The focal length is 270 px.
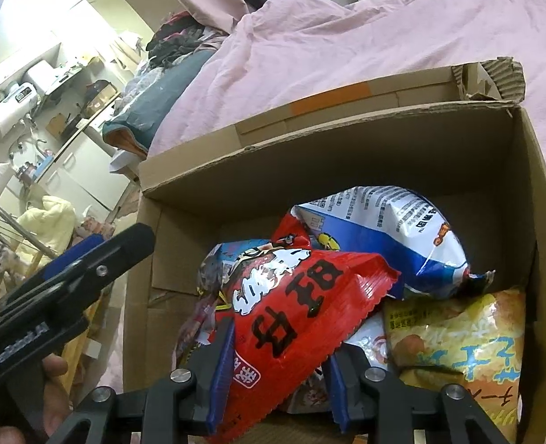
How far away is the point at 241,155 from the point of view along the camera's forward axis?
0.534ft

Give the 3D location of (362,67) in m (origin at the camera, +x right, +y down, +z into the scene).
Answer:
(0.177, -0.318, 0.472)

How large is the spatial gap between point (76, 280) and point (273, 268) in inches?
3.26

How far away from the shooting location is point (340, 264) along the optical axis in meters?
0.094

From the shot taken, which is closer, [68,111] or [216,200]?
[216,200]

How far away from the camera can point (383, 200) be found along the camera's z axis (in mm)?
122

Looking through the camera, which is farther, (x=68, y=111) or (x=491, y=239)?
(x=68, y=111)

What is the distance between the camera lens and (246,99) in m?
0.521

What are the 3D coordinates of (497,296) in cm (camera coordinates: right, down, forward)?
(10.0, 2.9, 8.7)

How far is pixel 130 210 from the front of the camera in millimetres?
2098

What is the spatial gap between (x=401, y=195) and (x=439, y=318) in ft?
0.200

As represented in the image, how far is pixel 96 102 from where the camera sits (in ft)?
7.186

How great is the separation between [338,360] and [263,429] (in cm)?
11.8

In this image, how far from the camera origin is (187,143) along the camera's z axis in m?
0.281

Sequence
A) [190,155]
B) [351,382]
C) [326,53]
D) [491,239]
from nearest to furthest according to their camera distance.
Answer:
1. [351,382]
2. [491,239]
3. [190,155]
4. [326,53]

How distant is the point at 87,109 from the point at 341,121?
3.018 metres

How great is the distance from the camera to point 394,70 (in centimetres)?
40.7

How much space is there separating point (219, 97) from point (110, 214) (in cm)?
220.6

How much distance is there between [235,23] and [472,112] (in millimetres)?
955

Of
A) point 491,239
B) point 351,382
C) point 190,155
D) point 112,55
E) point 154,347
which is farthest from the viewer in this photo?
point 112,55

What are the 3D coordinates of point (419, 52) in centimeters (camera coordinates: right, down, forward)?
(28.3, -34.6, 40.9)

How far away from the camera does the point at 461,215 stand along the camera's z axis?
167mm

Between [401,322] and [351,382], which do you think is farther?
[401,322]
